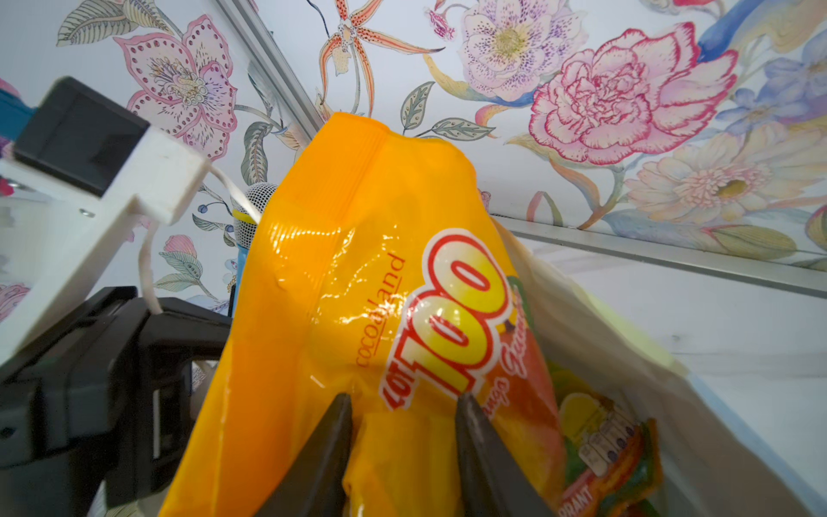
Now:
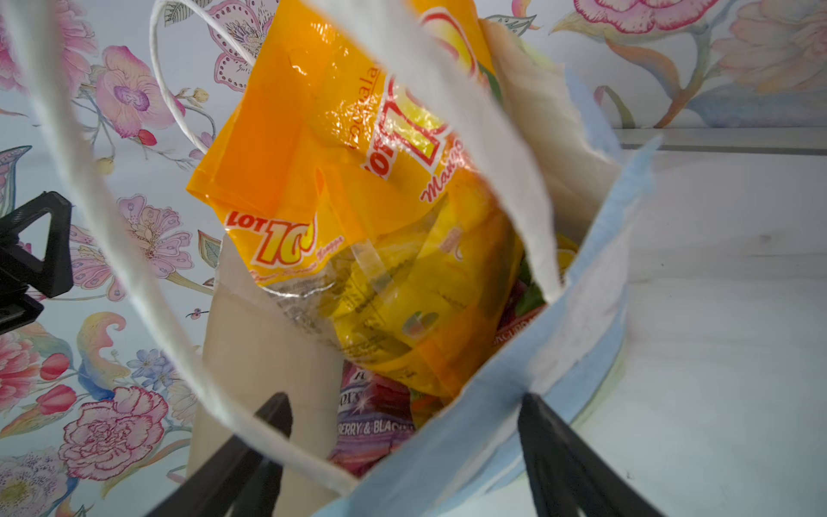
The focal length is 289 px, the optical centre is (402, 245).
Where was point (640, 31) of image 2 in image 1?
[576, 160]
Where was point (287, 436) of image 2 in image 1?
moved
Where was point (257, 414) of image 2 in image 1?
moved
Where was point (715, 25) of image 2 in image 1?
[628, 169]
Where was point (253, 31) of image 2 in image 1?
[187, 72]
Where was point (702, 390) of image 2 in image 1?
hidden
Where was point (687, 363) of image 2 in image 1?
hidden
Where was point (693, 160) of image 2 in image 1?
[614, 264]
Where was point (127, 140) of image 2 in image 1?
out of view
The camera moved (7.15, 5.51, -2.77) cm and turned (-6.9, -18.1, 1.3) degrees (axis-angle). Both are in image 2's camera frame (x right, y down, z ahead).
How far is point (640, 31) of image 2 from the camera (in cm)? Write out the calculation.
In image 1: (576, 160)
Lens distortion: small, but non-square pixels can throw off triangulation
Depth ≈ 27.9 cm
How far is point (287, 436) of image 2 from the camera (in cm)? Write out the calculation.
In image 1: it moved, so can't triangulate
Depth ≈ 9.2 cm
